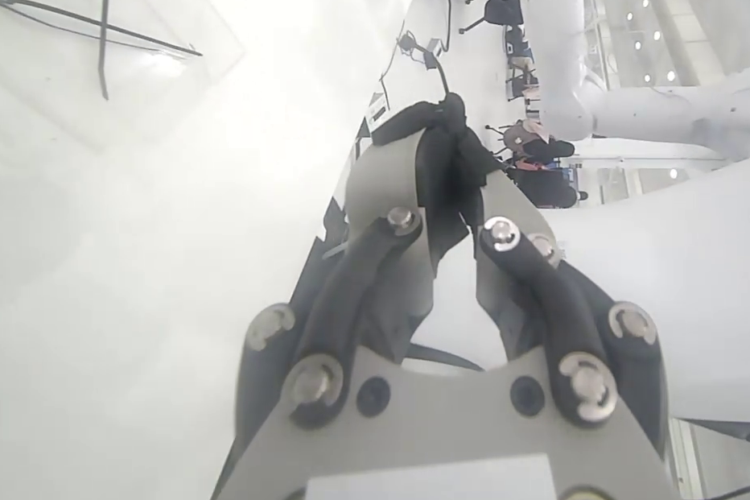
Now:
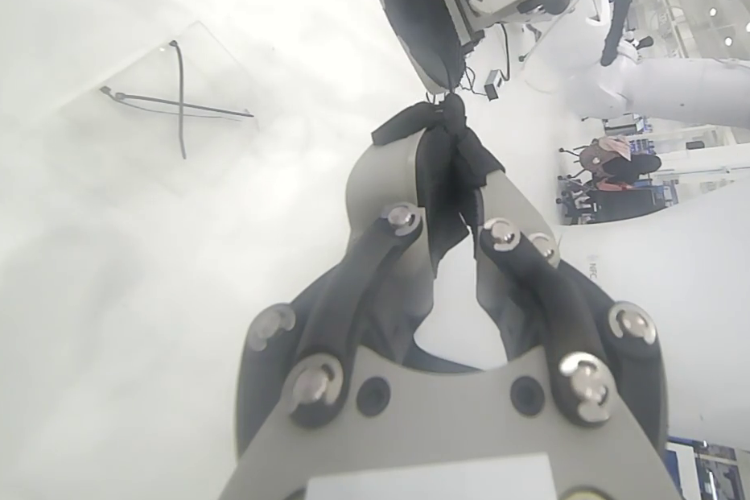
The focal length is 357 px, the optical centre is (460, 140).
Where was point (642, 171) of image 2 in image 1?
[557, 155]
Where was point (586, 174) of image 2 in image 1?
[507, 152]
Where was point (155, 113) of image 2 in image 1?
[63, 31]
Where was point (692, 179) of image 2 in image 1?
[592, 165]
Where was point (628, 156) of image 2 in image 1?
[546, 139]
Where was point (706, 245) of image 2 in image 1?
[667, 236]
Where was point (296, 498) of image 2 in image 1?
on the gripper
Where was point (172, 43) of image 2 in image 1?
out of view
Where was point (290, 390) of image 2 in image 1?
on the gripper
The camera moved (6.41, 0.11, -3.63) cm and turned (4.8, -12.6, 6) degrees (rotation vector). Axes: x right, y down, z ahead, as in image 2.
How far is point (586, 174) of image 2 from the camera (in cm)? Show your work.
In image 1: (507, 152)
Lens distortion: small
Corrected for the turn = (507, 152) rotated by (-4.8, 12.6, -6) degrees = (594, 174)
Parallax in x = 594 − 586 = 8 px, too small to triangulate
Depth by eye ≈ 419.7 cm
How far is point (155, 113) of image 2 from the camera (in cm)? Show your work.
In image 1: (63, 31)
Lens distortion: small
Corrected for the turn = (63, 31) rotated by (-4.8, 12.6, -6) degrees = (204, 109)
Parallax in x = 204 − 155 = 49 px
Pixels from centre = 204 − 460 = -256 px
Depth = (focal length × move right − pixels from centre × move ahead) / parallax = (357 × 6.41 − (-256) × (-3.63)) / 49 = (2288.37 − 929.28) / 49 = 1359.09 / 49 = 27.7 cm
